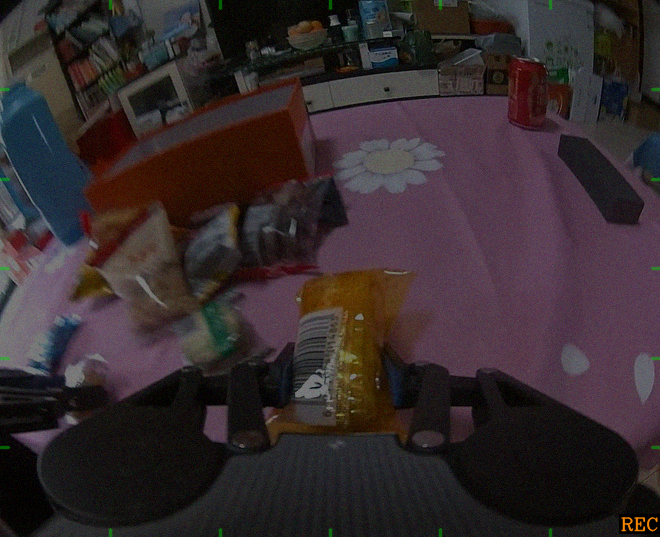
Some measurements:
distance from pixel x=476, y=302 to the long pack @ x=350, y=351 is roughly 12 cm
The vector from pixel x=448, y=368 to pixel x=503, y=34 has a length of 179 cm.
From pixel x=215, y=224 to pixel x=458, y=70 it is 159 cm.
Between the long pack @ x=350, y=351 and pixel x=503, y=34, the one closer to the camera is the long pack @ x=350, y=351.
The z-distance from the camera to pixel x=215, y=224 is 25 cm.
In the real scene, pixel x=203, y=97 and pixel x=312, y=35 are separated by 75 cm, point to point.
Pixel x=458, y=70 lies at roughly 125 cm from the camera.
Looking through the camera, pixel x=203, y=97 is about 148 cm away.
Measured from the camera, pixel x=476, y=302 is 20 cm away.
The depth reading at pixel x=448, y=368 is 17 cm.
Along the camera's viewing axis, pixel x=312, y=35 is 120 cm out.
